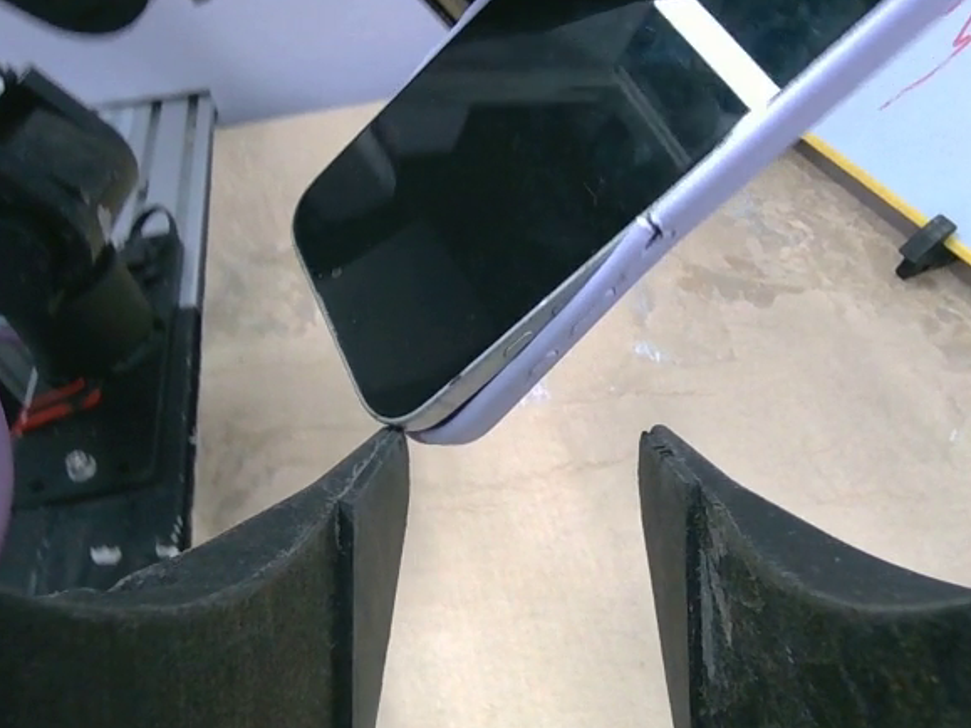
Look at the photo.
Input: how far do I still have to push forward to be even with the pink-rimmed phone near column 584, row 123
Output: Around 37 mm
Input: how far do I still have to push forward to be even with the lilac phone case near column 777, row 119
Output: Around 21 mm
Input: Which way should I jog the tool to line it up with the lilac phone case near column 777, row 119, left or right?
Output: Right
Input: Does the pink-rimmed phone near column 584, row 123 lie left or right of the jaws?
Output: Right
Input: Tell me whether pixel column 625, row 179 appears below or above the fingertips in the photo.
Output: Above
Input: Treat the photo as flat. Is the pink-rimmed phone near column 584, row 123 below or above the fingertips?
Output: Above
